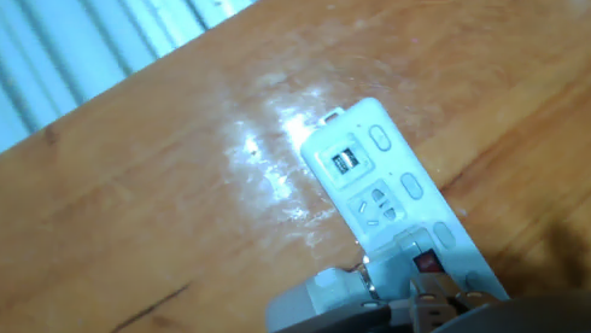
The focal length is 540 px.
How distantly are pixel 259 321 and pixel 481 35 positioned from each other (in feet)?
0.93

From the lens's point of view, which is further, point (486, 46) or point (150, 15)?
point (150, 15)

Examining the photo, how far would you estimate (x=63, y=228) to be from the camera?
445mm

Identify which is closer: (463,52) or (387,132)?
(387,132)

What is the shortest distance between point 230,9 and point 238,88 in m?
0.07

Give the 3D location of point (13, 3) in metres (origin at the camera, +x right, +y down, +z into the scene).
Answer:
(-0.226, -0.132, 0.459)

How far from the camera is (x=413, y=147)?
0.42m

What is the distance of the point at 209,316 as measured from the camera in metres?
0.43

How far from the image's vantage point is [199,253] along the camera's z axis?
1.423 feet

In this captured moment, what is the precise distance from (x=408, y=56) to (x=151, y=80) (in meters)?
0.21

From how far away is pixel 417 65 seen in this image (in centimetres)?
42.7

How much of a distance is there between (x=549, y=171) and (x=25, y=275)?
1.364 feet

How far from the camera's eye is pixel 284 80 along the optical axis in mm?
436

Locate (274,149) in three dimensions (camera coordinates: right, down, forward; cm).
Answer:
(-1.7, -1.4, 43.4)

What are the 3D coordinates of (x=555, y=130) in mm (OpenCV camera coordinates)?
(204, -28, 415)

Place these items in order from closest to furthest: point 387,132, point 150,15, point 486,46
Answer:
point 387,132 < point 486,46 < point 150,15

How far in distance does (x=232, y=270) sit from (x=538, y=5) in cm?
32.1

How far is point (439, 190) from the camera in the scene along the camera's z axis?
420mm

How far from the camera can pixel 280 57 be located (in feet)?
1.44

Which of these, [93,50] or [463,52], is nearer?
[463,52]

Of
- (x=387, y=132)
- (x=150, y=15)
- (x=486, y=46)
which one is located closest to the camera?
(x=387, y=132)

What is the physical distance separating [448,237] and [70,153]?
29.9cm

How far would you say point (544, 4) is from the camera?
42.2cm
